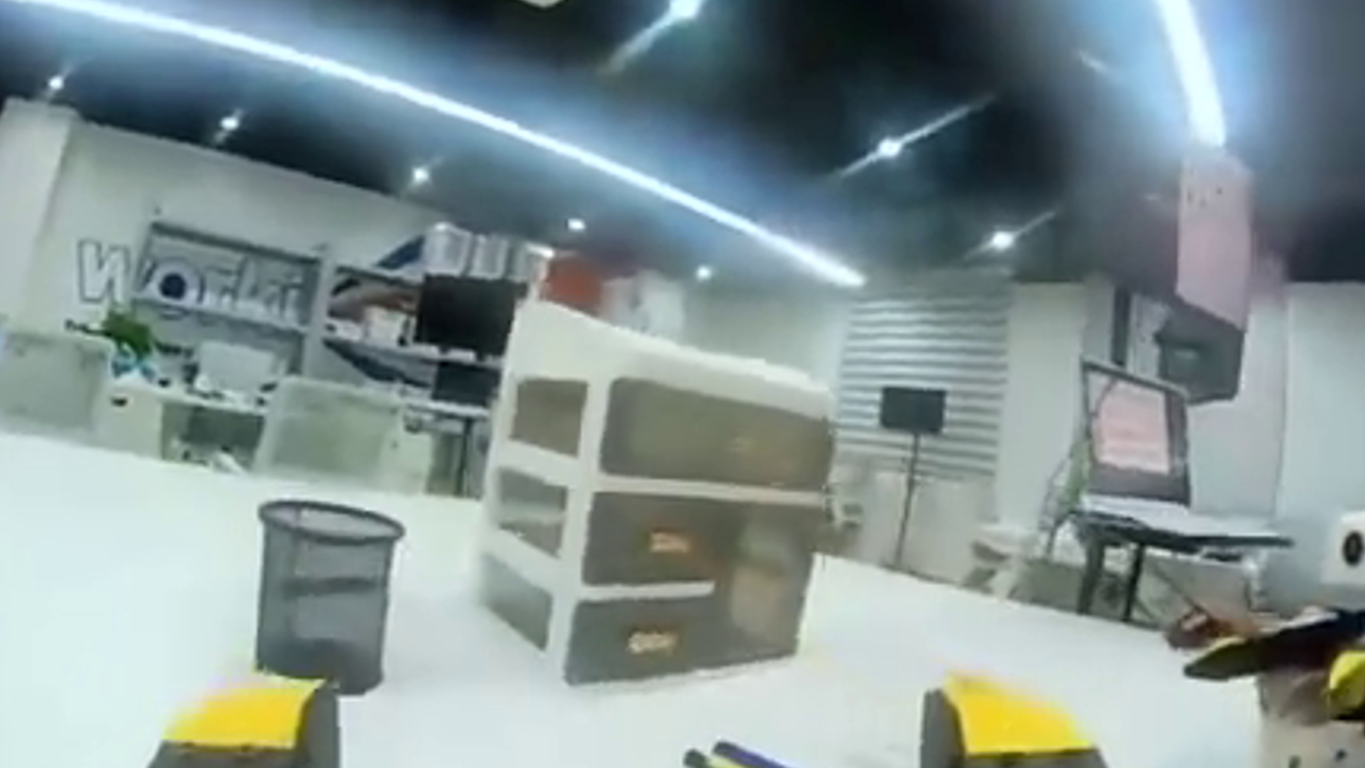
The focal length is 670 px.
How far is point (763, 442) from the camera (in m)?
0.47
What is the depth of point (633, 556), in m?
0.41
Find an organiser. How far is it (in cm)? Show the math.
Pixel: (658, 493)
Opposite edges: (605, 679), (688, 347)
Apparent size = sqrt((688 - 605)^2 + (679 - 347)^2) = 342 px
Physical size: about 22.1 cm
Depth = focal length * physical size / apparent size = 670 * 22.1 / 342 = 43.3 cm
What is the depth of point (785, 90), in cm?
322.6
